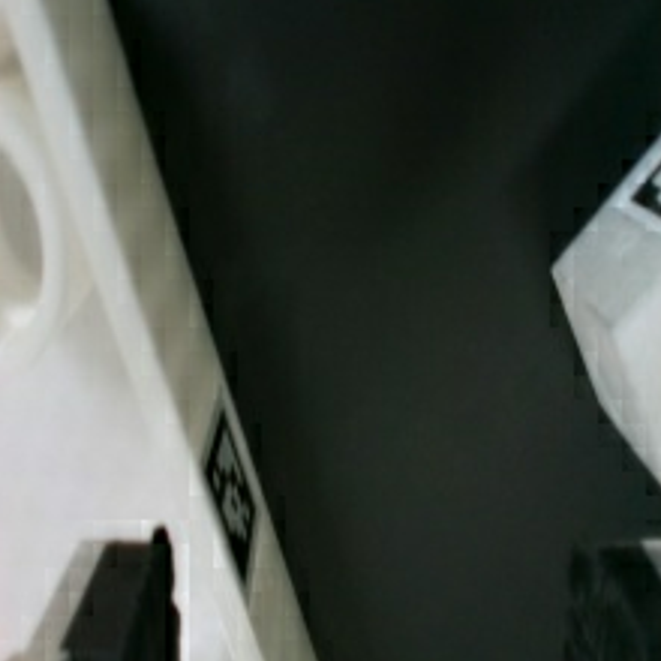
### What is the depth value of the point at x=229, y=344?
5.3 in

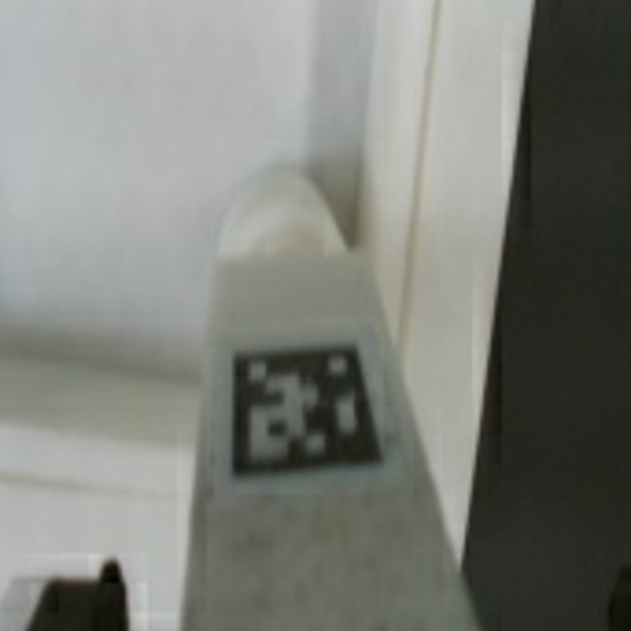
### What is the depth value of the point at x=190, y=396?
5.9 in

